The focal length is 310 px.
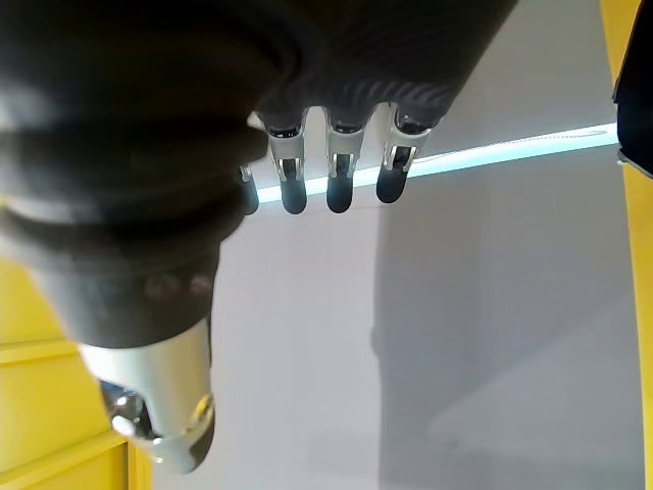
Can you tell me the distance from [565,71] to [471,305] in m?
0.472

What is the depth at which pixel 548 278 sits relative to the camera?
1.808ft

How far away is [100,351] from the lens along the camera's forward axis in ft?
0.206

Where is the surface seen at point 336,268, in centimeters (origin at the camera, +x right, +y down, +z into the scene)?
(4.7, 3.0, 74.9)

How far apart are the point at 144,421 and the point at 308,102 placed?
93mm

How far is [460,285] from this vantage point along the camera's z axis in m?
0.618

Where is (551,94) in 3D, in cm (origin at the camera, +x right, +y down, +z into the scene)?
(44.3, -30.6, 57.8)

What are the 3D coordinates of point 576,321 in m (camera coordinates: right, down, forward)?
(0.446, 0.110, 0.525)

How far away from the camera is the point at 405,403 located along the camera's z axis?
648mm

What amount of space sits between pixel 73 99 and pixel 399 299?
0.677 metres

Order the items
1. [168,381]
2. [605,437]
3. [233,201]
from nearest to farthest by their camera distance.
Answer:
[233,201]
[168,381]
[605,437]

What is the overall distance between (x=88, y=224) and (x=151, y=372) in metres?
0.050

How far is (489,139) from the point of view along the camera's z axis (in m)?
0.623

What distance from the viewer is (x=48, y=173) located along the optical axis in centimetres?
4.1

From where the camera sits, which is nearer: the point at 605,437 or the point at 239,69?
the point at 239,69

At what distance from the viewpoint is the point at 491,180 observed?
61.1 centimetres

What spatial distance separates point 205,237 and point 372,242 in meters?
0.669

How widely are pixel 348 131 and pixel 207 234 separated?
0.239ft

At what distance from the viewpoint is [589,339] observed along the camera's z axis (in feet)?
1.689

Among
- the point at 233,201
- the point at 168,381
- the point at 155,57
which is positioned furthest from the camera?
the point at 168,381

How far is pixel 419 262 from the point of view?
0.658m

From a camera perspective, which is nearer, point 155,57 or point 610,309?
point 155,57

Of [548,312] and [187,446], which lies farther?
[548,312]
